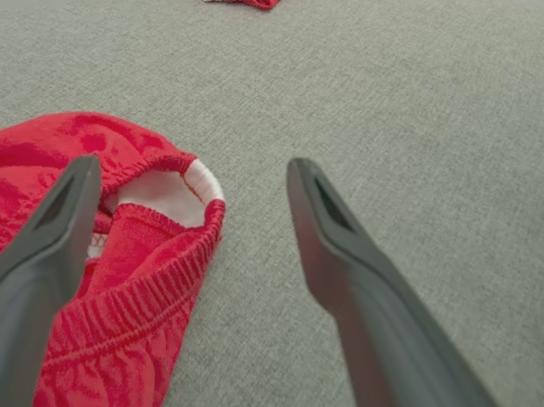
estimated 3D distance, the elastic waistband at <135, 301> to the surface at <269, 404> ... 5.9cm
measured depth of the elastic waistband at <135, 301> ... 14.2cm
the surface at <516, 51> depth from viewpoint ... 36.2cm
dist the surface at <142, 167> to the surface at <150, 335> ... 6.0cm
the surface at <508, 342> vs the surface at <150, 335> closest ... the surface at <150, 335>
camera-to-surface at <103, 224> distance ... 15.6cm
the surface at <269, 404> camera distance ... 16.3cm
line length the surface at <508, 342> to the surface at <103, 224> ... 16.7cm
